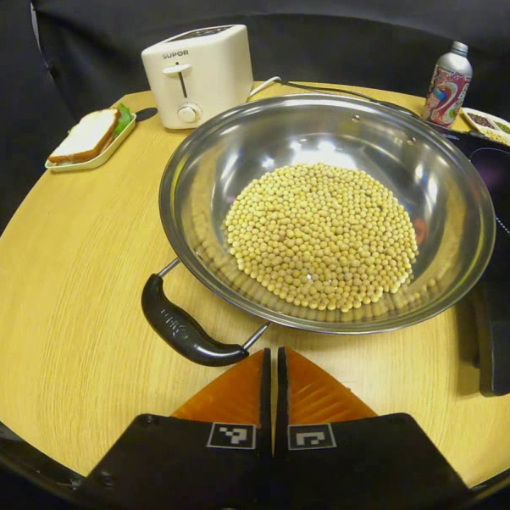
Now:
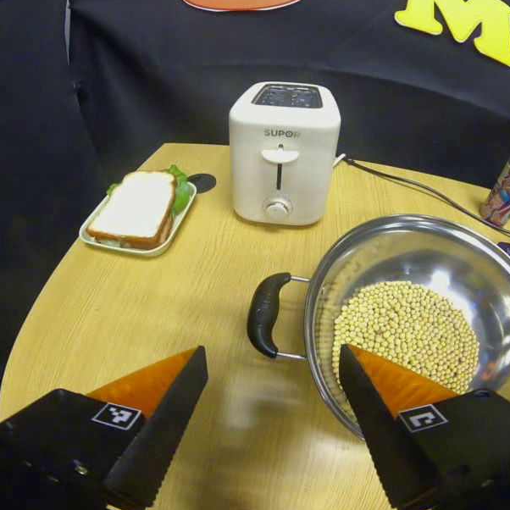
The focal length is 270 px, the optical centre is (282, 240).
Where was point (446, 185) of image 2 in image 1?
[387, 95]
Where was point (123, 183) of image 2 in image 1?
[80, 122]
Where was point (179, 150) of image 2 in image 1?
[135, 97]
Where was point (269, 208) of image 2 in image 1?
[180, 113]
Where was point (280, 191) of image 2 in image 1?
[188, 98]
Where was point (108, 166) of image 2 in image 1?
hidden
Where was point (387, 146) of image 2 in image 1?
[330, 72]
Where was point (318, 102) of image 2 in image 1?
[221, 31]
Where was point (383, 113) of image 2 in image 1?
[319, 42]
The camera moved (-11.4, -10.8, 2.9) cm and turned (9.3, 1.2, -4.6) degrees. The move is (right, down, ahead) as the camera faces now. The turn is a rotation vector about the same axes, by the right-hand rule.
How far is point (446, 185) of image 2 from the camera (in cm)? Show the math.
Same point in image 1: (387, 95)
Lens distortion: too large to triangulate
Depth by eye ≈ 47.2 cm
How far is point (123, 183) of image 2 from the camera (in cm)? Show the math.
Same point in image 1: (80, 122)
Lens distortion: too large to triangulate
Depth by eye ≈ 32.1 cm
